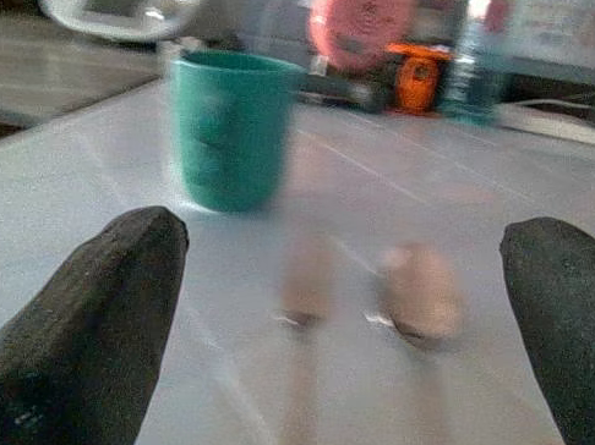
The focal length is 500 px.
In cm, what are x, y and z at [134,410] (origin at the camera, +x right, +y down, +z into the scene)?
(-2.5, 2.9, 7.7)

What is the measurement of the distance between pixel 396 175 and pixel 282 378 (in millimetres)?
272

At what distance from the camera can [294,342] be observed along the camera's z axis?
0.217 meters

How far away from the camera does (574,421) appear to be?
0.074 meters

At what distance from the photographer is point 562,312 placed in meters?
0.078

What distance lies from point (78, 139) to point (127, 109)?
11.5cm

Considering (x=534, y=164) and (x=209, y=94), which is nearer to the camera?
(x=209, y=94)

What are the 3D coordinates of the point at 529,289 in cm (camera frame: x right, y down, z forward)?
(4.2, 1.2, 8.9)

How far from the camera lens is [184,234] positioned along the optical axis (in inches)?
4.02

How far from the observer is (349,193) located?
0.380 metres

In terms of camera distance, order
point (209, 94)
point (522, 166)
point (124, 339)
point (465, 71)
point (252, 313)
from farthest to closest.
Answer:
1. point (465, 71)
2. point (522, 166)
3. point (209, 94)
4. point (252, 313)
5. point (124, 339)

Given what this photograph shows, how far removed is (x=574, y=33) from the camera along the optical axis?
672 mm

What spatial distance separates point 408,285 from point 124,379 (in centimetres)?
19.2

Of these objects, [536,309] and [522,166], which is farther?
[522,166]

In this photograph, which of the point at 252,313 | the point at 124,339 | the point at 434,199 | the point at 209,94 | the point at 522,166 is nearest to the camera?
the point at 124,339

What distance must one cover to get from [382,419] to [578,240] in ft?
0.405

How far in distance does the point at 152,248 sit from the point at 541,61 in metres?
0.752

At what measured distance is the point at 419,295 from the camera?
242 mm

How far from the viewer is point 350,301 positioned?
0.248 metres

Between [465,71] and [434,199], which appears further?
[465,71]

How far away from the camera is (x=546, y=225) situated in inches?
3.62

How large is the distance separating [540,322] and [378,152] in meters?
0.413

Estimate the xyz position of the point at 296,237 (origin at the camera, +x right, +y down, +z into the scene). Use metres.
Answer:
(0.000, 0.009, 0.303)
